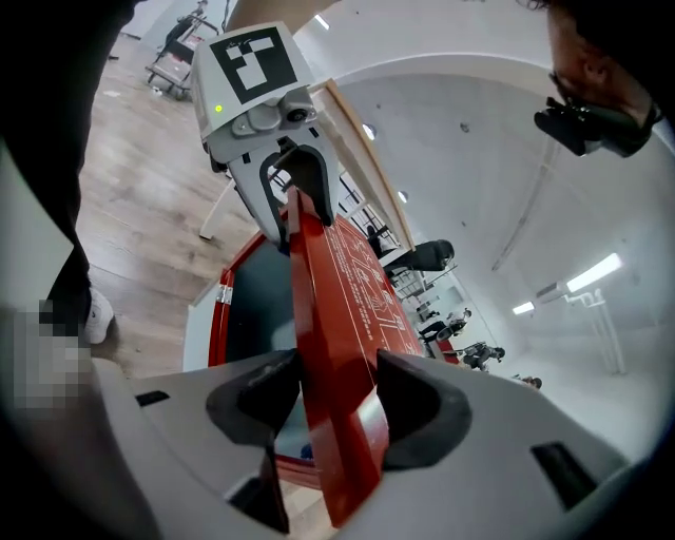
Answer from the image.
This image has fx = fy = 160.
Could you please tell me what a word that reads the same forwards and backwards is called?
A palindrome
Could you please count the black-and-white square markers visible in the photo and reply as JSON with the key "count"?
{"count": 1}
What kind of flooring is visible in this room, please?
Light wood-look flooring
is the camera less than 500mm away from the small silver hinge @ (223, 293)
Yes
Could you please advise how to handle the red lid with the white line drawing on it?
Grip it firmly by its edge and swing it slowly on its hinge, without letting it drop.
